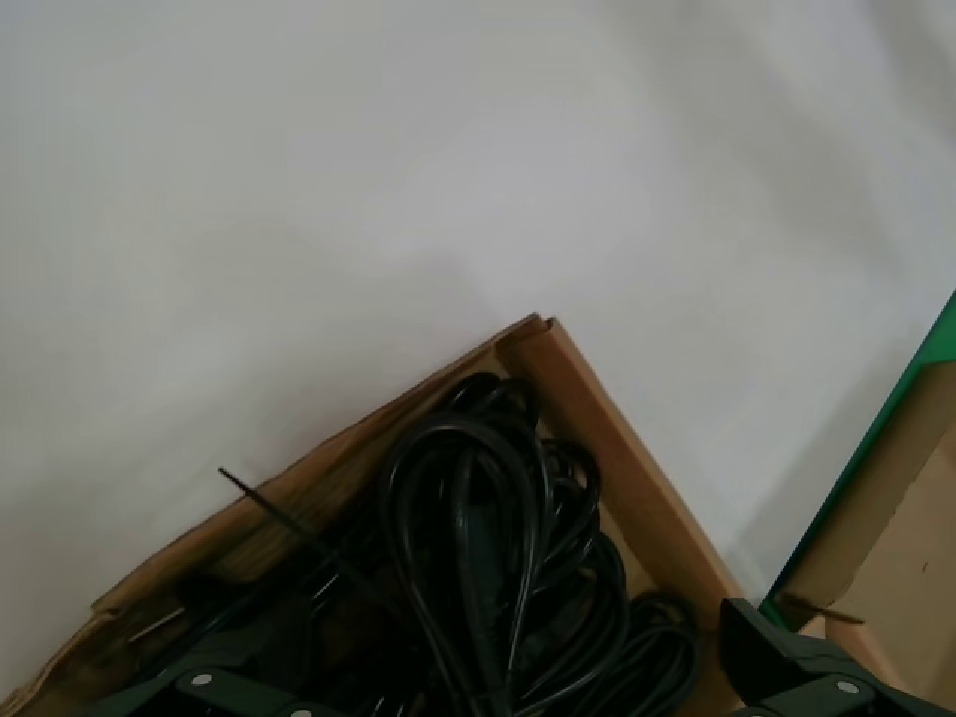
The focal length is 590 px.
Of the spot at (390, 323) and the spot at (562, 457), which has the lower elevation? spot at (390, 323)
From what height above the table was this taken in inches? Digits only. 9.9
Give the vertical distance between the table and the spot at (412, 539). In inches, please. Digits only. 2.0
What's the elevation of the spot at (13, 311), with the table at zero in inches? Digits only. 0.0
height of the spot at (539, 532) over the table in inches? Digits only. 2.3
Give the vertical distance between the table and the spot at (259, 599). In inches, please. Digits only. 1.3
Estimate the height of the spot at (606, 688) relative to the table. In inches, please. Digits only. 0.9
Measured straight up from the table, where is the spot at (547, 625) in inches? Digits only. 0.8
